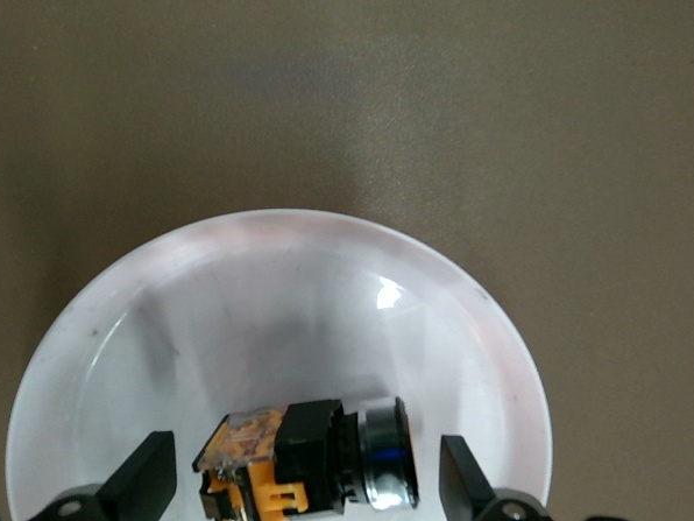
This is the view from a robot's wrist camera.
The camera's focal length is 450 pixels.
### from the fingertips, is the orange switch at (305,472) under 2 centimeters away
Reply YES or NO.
NO.

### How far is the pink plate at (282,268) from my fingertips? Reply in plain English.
From the end effector fingertips to the pink plate at (282,268) it is 2.6 inches.

